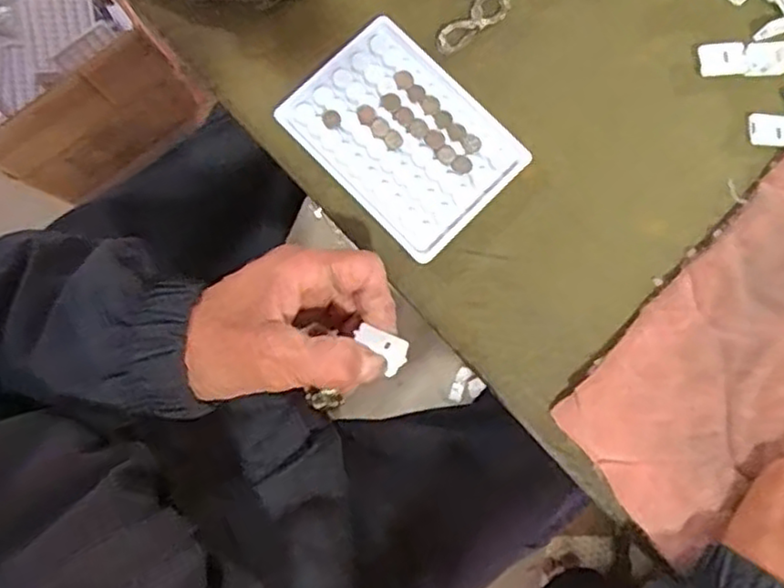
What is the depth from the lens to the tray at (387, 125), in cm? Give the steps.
Edge pixels: (327, 61), (478, 213)
Physical span across the view ≈ 13.0 cm
Apparent span = √((478 − 327)² + (213 − 61)²) = 214 px
Focal length ≈ 680 px
Depth = focal length × physical span / apparent span = 680 × 13.0 / 214 = 41.3 cm
